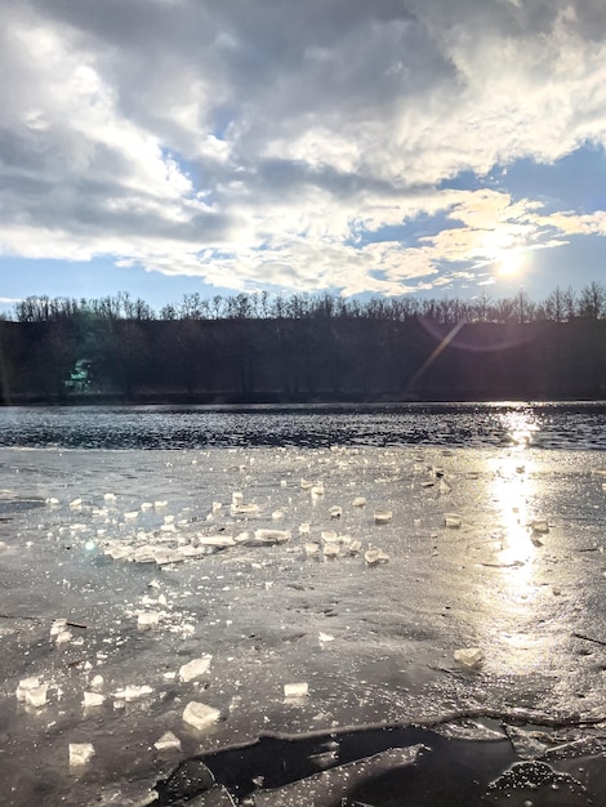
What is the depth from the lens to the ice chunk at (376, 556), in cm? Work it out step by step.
Edges: (364, 557), (389, 557)
Actual size parallel to the image plane ≈ 25.8 cm
Size in the image = 389 − 364 = 25 px
Focal length ≈ 570 px
Distance = focal length × actual size ÷ size in the image = 570 × 25.8 ÷ 25 = 588.2 cm
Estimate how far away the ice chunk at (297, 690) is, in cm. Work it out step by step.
Edges: (283, 691), (308, 689)
Actual size parallel to the image plane ≈ 14.6 cm
Size in the image = √((308 − 283)² + (691 − 689)²) = 25 px
Distance = focal length × actual size ÷ size in the image = 570 × 14.6 ÷ 25 = 332.9 cm
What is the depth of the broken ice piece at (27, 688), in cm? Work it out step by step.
Edges: (15, 693), (38, 677)
Actual size parallel to the image plane ≈ 16.6 cm
Size in the image = √((38 − 15)² + (693 − 677)²) = 28 px
Distance = focal length × actual size ÷ size in the image = 570 × 16.6 ÷ 28 = 337.9 cm
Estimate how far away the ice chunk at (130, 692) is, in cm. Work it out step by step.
Edges: (115, 699), (151, 686)
Actual size parallel to the image plane ≈ 22.1 cm
Size in the image = √((151 − 115)² + (699 − 686)²) = 38 px
Distance = focal length × actual size ÷ size in the image = 570 × 22.1 ÷ 38 = 331.5 cm
